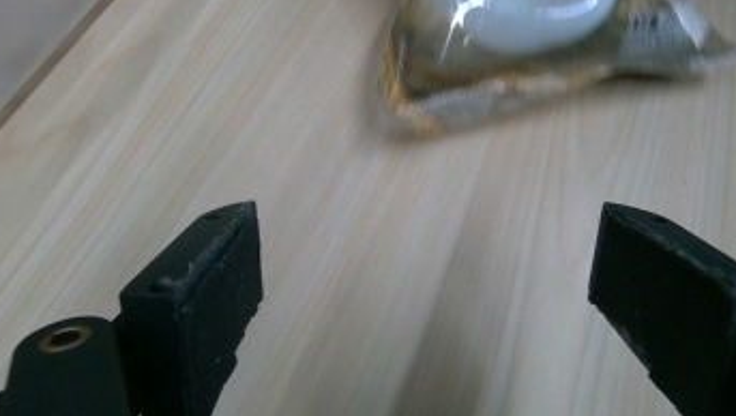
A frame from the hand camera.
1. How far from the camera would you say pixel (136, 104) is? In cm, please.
~16.5 cm.
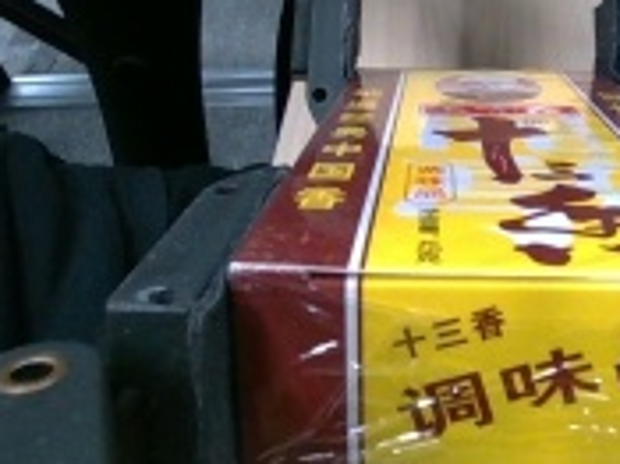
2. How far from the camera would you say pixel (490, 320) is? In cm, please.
~6.6 cm.
